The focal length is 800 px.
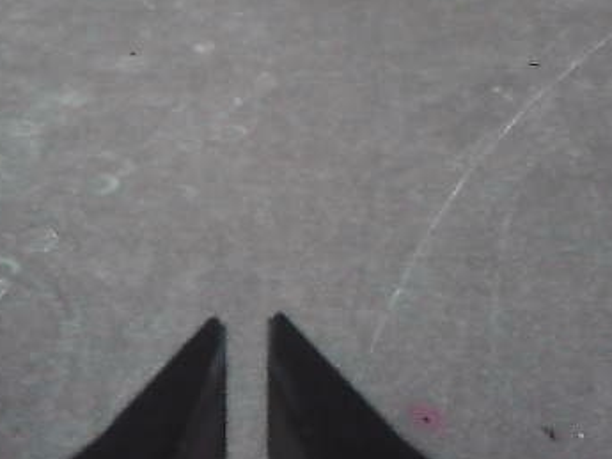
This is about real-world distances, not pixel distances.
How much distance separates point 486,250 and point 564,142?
100 millimetres

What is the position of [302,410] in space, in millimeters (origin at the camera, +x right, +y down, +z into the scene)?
(-1, 21, 94)

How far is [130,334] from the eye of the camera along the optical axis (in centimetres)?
28.0

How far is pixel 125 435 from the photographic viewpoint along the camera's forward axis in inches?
3.45

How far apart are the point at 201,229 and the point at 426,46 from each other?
21.0 centimetres

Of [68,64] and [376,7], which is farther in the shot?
[376,7]

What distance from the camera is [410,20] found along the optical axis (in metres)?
0.49

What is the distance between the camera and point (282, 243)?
0.32 metres

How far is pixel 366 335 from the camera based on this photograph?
287 millimetres

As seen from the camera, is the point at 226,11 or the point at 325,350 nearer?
the point at 325,350

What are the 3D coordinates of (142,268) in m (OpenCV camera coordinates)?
(-0.063, 0.015, 0.306)

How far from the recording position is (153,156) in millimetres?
364

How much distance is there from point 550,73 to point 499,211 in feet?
0.46

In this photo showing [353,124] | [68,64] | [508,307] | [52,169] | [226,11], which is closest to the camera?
[508,307]

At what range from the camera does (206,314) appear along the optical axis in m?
0.29

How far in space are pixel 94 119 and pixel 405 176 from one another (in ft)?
0.50

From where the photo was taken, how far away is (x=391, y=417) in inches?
10.31

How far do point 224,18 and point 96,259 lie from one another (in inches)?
9.06

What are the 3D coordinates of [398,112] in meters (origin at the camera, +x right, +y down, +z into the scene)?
(0.047, -0.060, 0.407)

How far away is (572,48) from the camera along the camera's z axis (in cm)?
47.5

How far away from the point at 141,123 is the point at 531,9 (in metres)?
0.28

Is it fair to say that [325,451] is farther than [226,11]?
No

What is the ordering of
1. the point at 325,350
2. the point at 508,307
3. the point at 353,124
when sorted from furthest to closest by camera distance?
the point at 353,124
the point at 508,307
the point at 325,350
